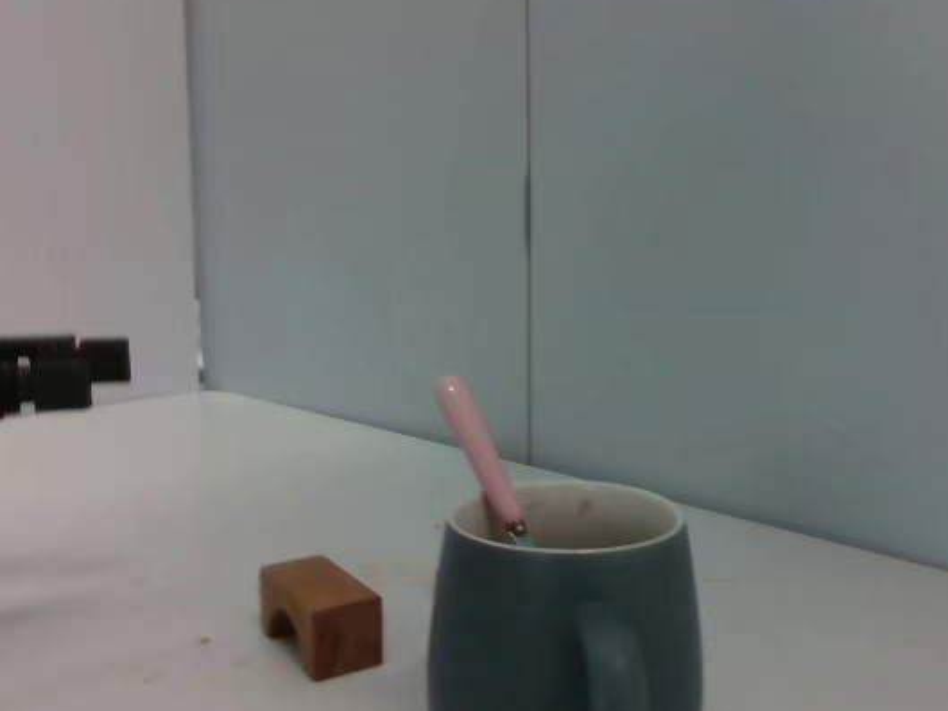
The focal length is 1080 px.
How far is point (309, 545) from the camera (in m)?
0.587
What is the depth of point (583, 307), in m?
0.699
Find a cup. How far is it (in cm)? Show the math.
Location: (563, 638)
Endpoints: (432, 628), (698, 628)
Size in pixels = 698 - 432 = 266 px
True size ≈ 8.6 cm
Depth = focal length · true size / size in pixels = 1080 · 8.6 / 266 = 34.9 cm
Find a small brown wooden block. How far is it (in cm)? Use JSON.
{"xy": [312, 602], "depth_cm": 43.0}
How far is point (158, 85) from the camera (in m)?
0.909
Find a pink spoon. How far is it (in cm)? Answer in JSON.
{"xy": [504, 498], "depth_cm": 38.8}
